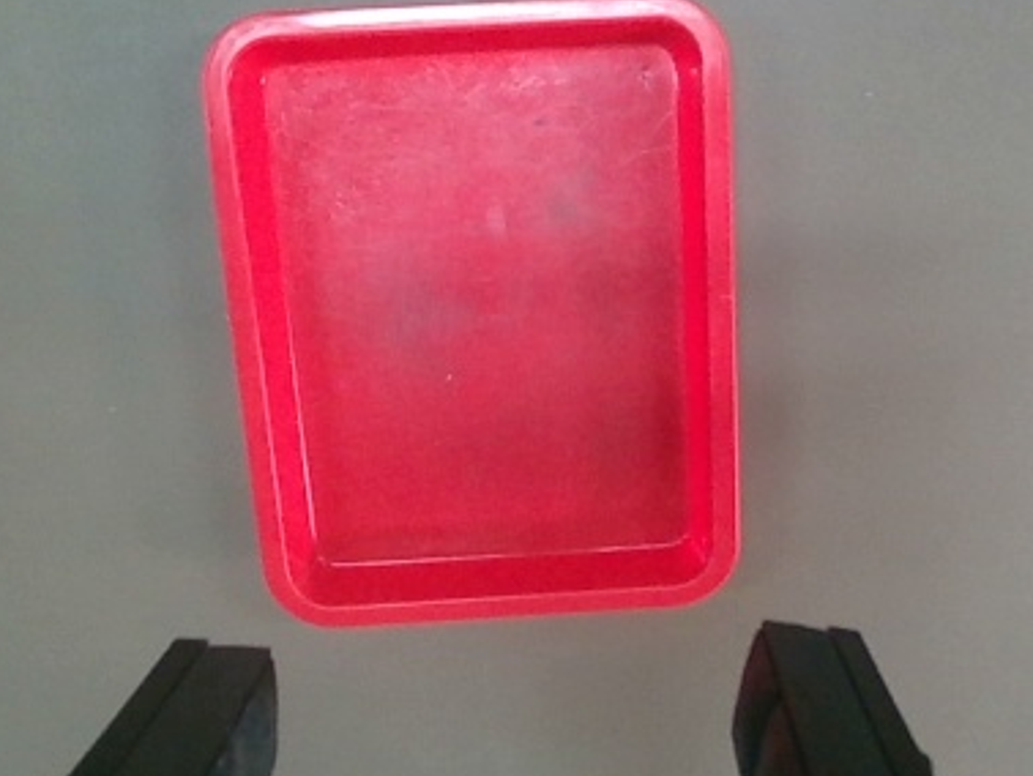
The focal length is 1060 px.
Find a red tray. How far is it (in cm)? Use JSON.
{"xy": [476, 230], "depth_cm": 57.3}
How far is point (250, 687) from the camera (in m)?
0.154
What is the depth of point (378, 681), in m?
0.632
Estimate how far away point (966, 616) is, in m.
0.635
